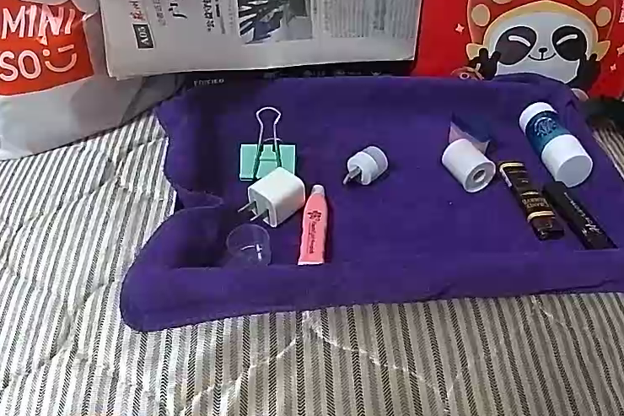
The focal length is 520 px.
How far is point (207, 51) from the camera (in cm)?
35.5
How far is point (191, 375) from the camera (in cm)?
28.6
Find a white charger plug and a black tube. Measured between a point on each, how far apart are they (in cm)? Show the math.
White charger plug: pixel (275, 197), depth ≈ 33.6 cm
Black tube: pixel (578, 213), depth ≈ 35.5 cm
Difference in the image plane ≈ 22.3 cm
Depth difference = 35.5 − 33.6 = 1.9 cm
Straight-line distance = √(difference in the image plane² + depth difference²) = √(22.3² + 1.9²) = 22.4 cm
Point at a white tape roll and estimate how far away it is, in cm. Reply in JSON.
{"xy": [469, 165], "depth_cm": 36.3}
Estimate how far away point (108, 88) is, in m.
0.38
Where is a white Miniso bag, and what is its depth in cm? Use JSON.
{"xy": [16, 35], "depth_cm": 30.8}
